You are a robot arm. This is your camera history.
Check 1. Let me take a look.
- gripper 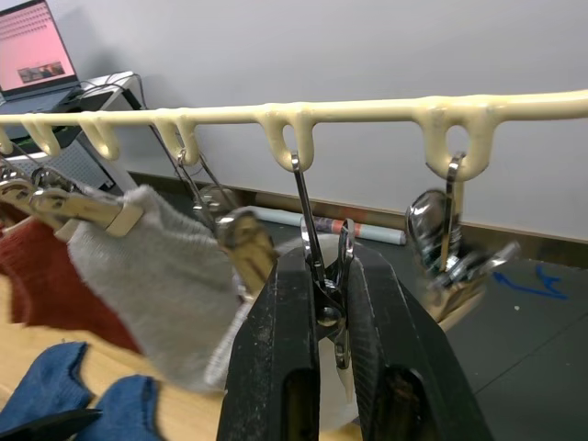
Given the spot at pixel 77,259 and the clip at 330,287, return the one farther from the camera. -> spot at pixel 77,259
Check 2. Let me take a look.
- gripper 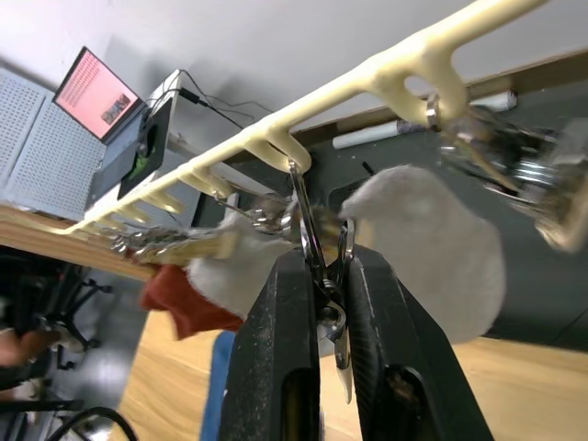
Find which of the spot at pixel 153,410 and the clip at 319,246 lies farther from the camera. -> spot at pixel 153,410
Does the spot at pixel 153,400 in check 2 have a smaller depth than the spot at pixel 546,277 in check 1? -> yep
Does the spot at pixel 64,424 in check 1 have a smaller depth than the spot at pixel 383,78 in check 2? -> nope
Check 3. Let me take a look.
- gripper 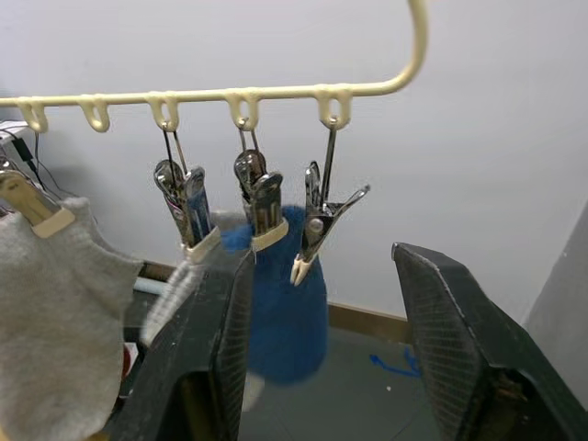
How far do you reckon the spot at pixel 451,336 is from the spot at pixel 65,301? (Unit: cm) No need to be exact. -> 26
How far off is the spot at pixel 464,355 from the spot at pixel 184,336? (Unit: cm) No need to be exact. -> 5
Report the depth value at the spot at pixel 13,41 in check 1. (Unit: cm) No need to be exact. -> 109
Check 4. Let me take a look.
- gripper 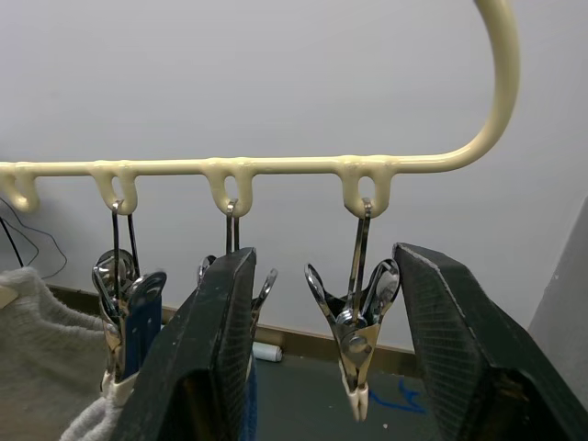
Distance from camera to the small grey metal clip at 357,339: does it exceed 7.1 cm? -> yep
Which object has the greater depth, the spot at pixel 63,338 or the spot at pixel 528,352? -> spot at pixel 63,338
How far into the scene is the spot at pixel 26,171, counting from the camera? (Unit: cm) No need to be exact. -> 16
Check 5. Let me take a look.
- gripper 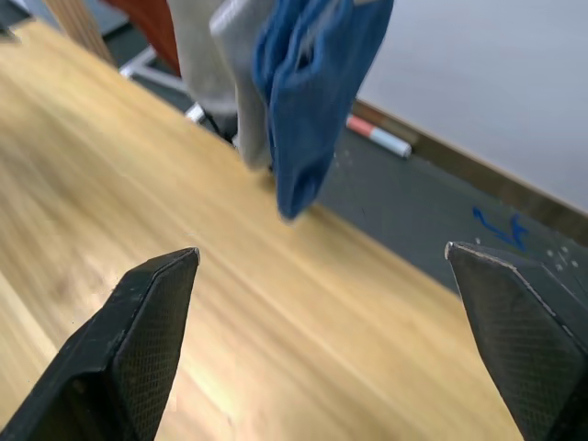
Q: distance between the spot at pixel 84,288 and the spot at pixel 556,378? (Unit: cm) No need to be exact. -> 34
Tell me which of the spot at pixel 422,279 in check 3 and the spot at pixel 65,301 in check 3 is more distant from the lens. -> spot at pixel 65,301 in check 3
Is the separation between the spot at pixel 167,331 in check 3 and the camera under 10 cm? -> yep
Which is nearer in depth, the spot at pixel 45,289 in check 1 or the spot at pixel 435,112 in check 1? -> spot at pixel 435,112 in check 1
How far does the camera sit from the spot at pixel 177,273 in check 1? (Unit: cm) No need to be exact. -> 21
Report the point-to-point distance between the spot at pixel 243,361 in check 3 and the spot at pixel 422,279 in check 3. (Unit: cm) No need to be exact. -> 5
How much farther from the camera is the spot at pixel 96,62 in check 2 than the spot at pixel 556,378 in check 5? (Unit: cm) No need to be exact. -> 105
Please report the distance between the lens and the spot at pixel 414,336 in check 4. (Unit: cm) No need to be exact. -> 9
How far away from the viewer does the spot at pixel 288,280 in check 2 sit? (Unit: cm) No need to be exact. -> 8
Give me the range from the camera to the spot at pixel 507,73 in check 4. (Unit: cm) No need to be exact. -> 9
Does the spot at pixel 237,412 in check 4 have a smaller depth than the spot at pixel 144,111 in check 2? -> yep
